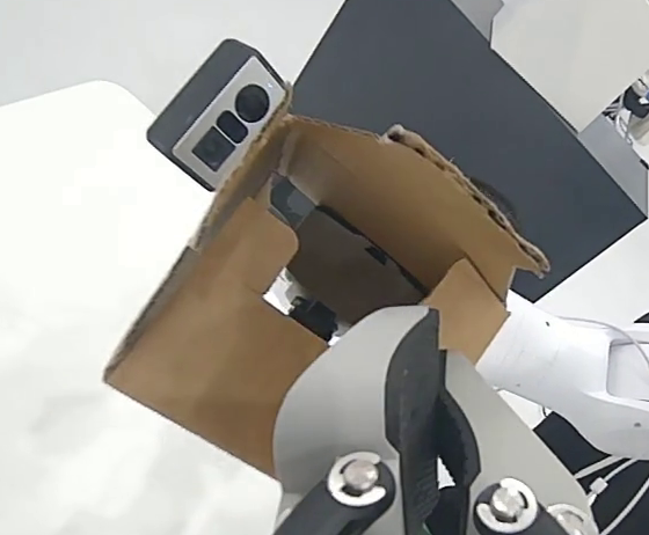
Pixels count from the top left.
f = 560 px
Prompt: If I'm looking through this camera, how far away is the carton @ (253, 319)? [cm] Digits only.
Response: 14.9

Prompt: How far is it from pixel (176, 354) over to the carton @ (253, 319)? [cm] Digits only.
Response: 2.0

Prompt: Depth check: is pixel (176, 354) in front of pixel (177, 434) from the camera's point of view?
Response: yes

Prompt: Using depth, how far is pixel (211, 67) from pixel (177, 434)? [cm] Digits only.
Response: 35.3

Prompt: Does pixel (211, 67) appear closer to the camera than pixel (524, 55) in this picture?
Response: yes

